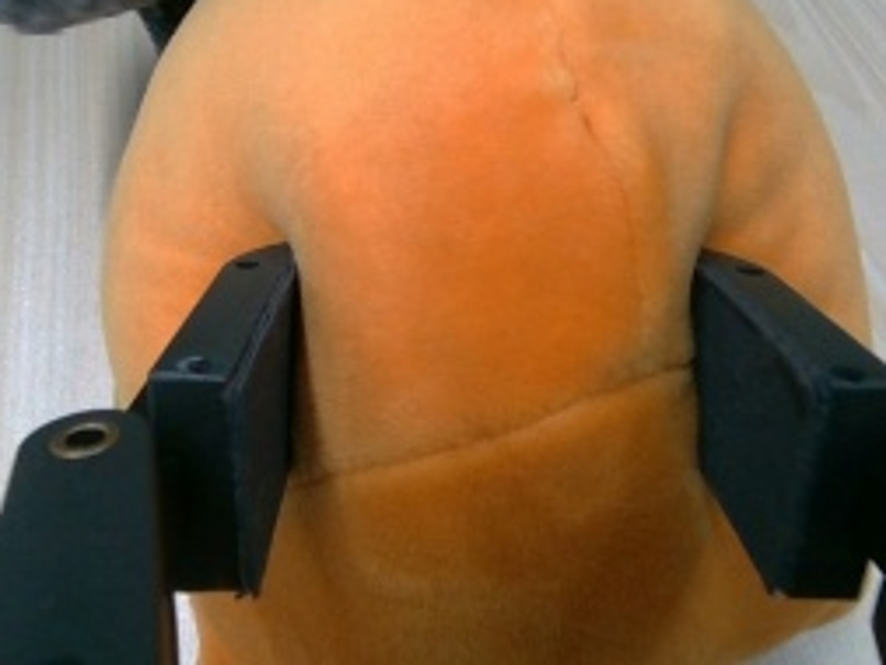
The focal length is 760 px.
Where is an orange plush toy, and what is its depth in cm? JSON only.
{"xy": [478, 99], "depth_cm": 8.1}
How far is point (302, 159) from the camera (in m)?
0.082
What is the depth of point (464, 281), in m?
0.080
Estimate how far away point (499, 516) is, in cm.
8.0
